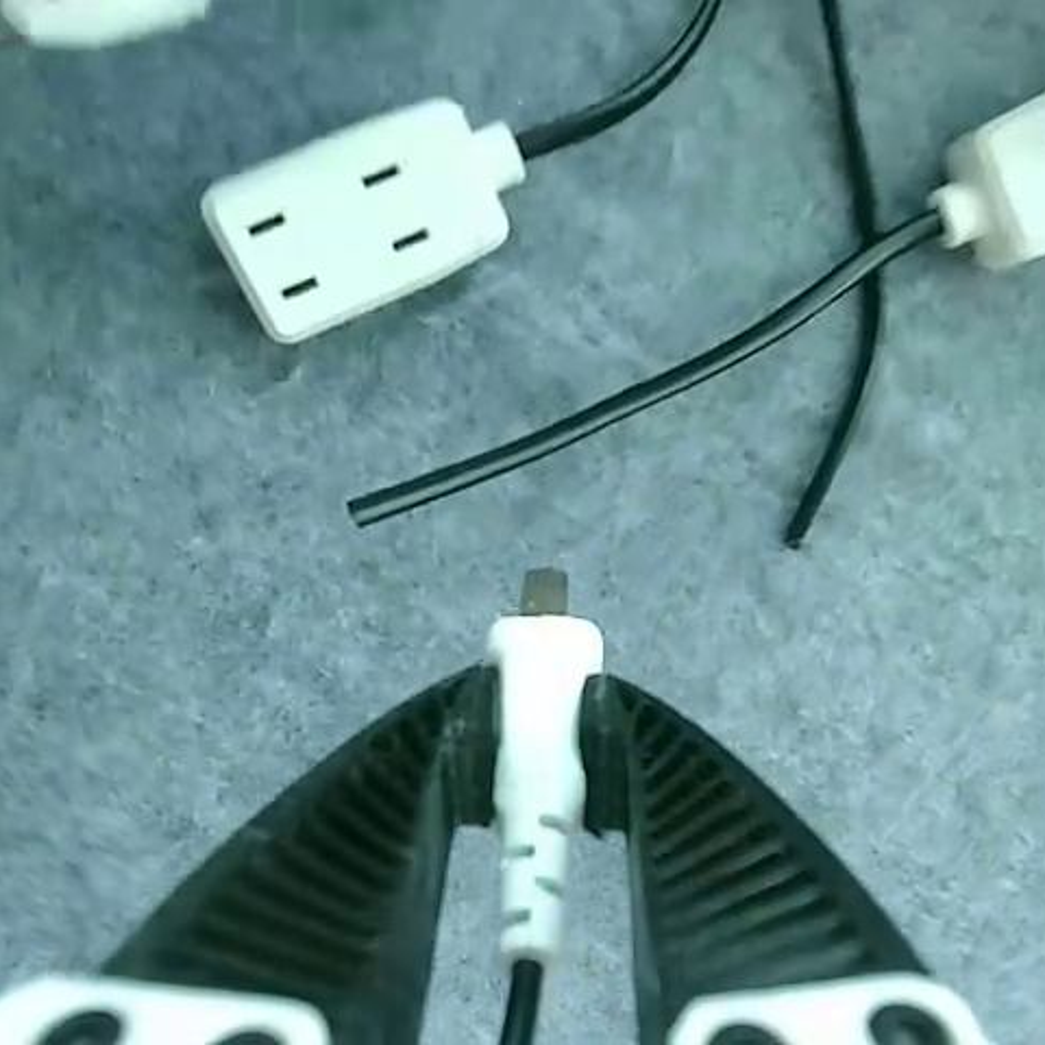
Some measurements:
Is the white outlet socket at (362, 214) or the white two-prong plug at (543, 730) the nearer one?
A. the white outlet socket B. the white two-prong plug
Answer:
B
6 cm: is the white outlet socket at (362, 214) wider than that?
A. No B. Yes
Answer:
A
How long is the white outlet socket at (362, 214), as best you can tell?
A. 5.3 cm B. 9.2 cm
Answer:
A
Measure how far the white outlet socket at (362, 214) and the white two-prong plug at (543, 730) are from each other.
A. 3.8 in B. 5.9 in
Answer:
A
